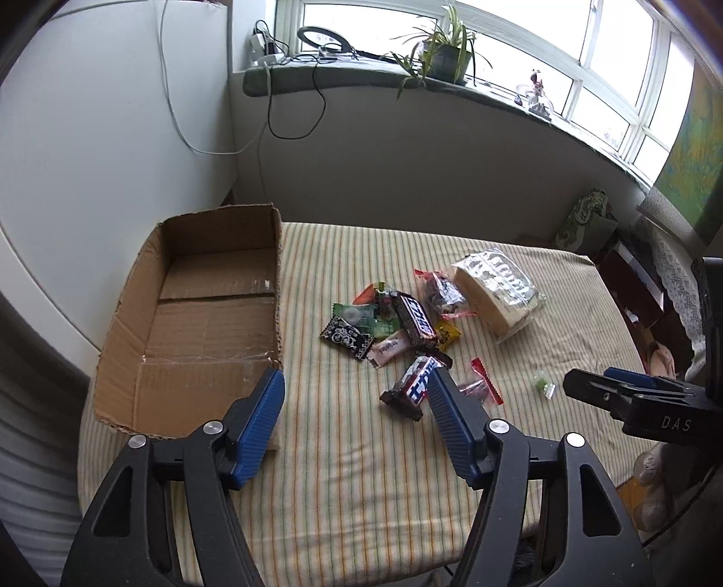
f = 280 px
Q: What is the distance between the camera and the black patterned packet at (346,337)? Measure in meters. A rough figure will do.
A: It's about 0.27 meters away.
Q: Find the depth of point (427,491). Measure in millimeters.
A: Roughly 192 millimeters from the viewpoint.
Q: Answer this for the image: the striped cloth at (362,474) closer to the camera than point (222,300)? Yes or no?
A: Yes.
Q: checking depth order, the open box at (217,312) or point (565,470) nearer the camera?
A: Closer: point (565,470)
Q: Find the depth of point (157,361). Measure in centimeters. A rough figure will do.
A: Its depth is about 23 centimeters.
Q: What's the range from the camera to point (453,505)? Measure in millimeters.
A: 184 millimeters from the camera.
